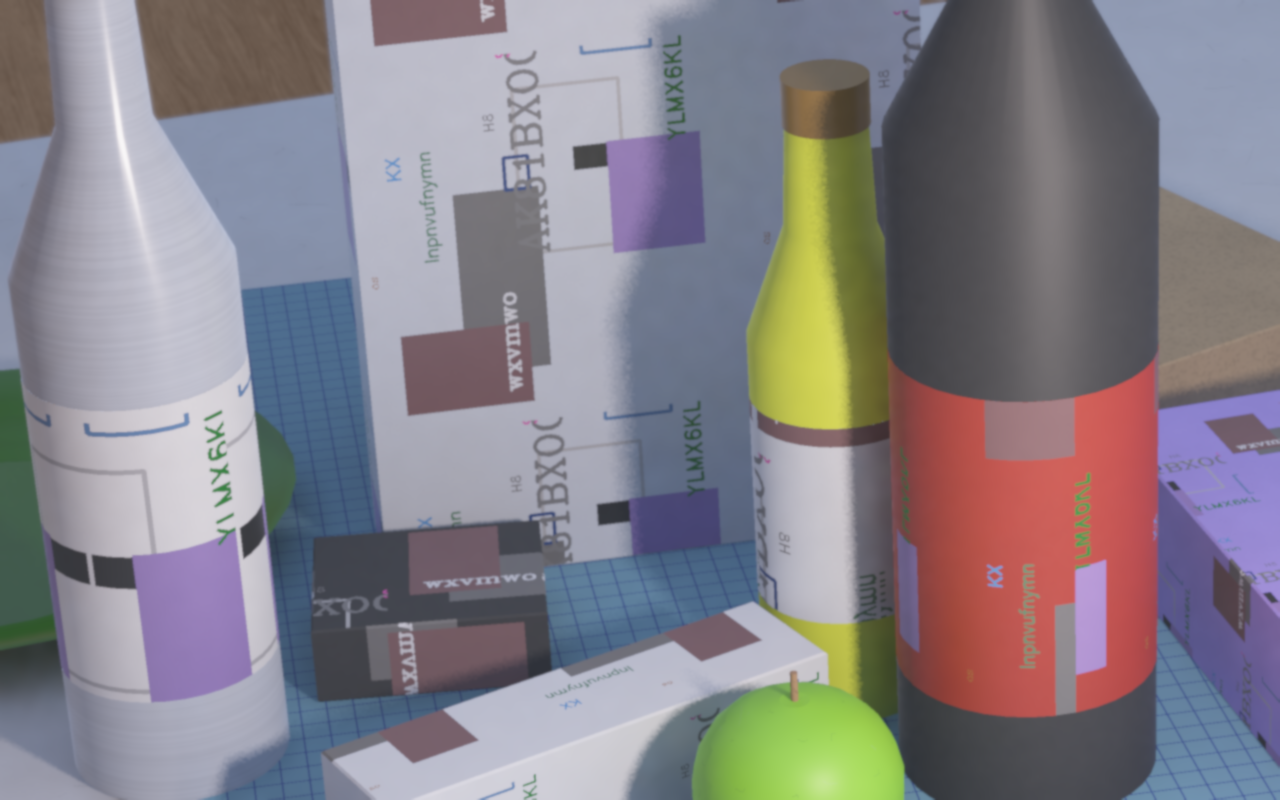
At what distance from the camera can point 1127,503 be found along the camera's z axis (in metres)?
1.203

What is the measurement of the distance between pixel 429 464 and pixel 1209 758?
1.038ft

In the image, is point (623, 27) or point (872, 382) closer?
point (872, 382)

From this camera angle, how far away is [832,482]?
1.263 metres

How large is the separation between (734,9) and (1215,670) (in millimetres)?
291

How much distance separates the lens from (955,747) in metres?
1.239

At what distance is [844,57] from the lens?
4.439 feet

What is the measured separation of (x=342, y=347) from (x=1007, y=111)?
1.758ft

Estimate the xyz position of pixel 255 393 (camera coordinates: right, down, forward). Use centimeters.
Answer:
(-16.3, -0.3, 157.8)

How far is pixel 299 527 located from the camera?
146.3cm

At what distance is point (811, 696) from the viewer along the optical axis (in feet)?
3.925

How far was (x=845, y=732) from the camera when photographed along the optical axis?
118.4 centimetres

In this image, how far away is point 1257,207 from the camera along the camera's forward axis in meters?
1.701

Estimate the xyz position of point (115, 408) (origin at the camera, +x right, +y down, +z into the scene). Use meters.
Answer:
(-0.172, 0.003, 1.216)

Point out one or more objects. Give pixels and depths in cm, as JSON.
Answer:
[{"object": "box", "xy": [429, 610], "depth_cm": 133.4}]

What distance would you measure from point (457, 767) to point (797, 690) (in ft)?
0.379

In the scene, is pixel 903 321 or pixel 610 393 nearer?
pixel 903 321

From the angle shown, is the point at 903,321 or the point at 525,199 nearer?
the point at 903,321
